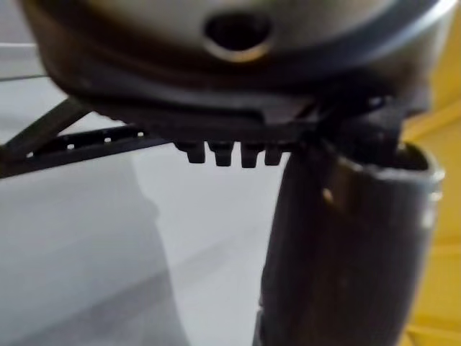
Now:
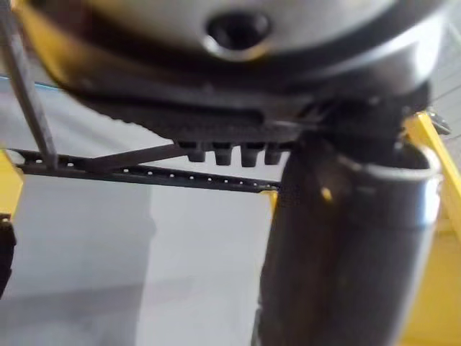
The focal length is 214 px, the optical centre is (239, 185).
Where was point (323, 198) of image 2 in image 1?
on the gripper
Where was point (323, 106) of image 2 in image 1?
on the gripper
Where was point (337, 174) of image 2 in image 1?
on the gripper
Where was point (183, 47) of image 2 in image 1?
on the gripper
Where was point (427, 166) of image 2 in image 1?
on the gripper
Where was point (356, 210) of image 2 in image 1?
on the gripper
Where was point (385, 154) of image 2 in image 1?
on the gripper
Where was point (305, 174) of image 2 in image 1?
on the gripper
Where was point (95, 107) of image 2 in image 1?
on the gripper
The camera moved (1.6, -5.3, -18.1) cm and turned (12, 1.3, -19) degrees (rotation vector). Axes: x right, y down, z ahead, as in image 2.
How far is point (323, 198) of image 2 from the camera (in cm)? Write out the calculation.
Same point in image 1: it moves with the camera, so can't triangulate
Estimated depth ≈ 4.4 cm
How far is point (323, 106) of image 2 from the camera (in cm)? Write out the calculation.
Same point in image 1: it moves with the camera, so can't triangulate
Estimated depth ≈ 4.5 cm
